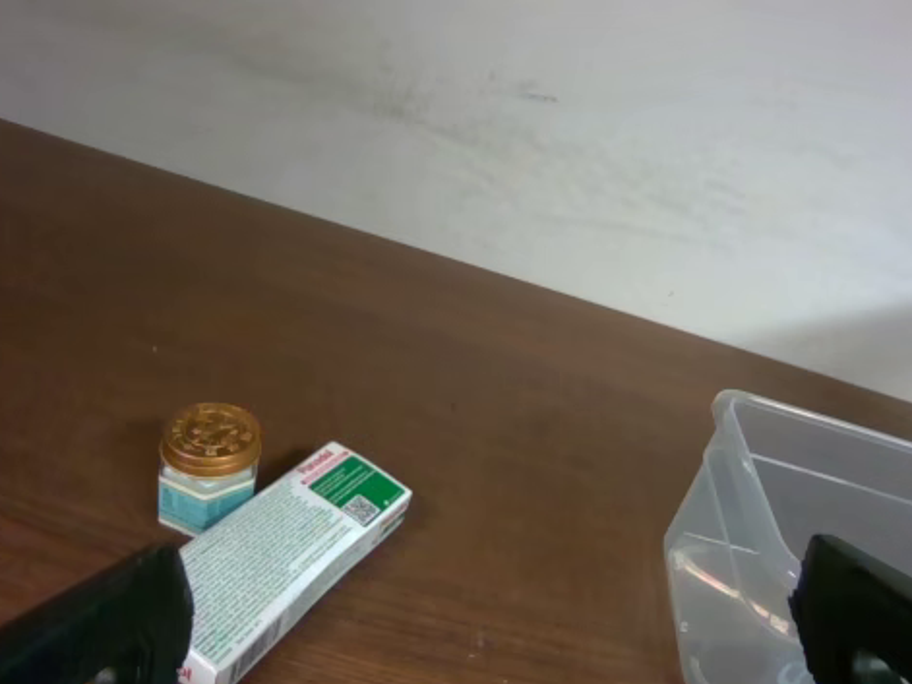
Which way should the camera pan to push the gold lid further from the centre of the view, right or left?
right

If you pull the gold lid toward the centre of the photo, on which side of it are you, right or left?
right

